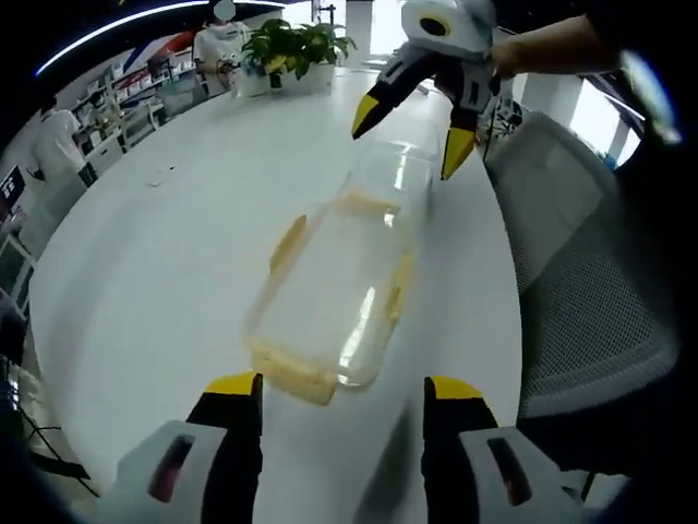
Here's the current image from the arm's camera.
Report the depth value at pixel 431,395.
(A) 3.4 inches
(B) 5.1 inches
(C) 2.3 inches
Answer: (A) 3.4 inches
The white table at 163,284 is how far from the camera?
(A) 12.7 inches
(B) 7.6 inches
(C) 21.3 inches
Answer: (B) 7.6 inches
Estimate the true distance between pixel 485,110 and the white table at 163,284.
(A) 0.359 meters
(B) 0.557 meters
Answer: (A) 0.359 meters
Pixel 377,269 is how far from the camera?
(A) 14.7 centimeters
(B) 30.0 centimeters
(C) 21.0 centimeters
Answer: (C) 21.0 centimeters
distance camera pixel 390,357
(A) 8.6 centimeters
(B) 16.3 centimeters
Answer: (B) 16.3 centimeters
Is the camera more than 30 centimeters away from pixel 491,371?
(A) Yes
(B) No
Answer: (B) No
